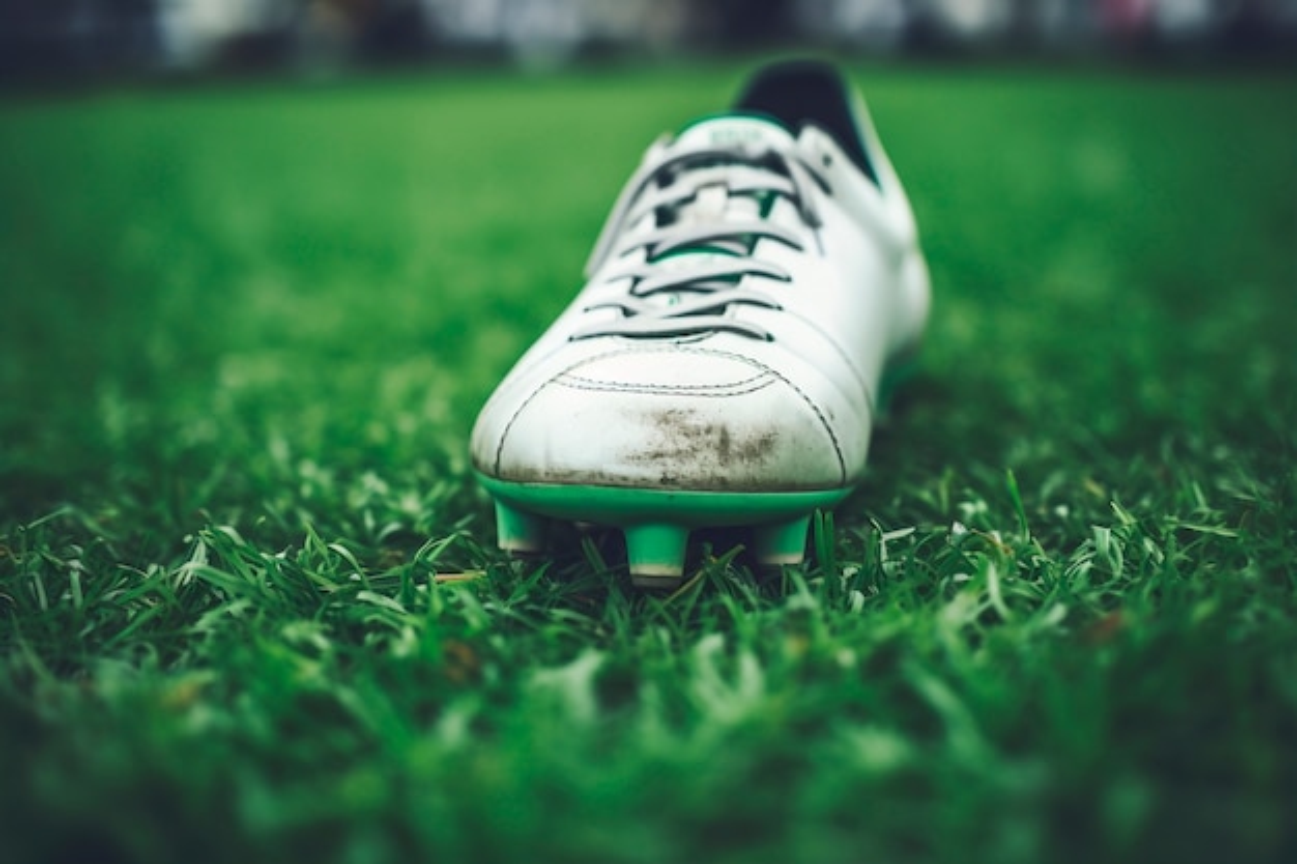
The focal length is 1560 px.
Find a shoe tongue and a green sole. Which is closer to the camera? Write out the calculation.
Shoe tongue: at (732, 133), depth: about 48.4 cm
Green sole: at (657, 521), depth: about 37.8 cm
Compare the depths: 37.8 < 48.4
Closer to the camera: green sole
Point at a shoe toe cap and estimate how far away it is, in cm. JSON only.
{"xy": [666, 427], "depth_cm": 37.9}
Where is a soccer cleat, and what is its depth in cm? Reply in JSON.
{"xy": [717, 336], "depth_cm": 41.1}
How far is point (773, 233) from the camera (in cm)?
45.5
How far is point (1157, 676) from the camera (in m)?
0.327
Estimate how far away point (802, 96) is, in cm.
56.0
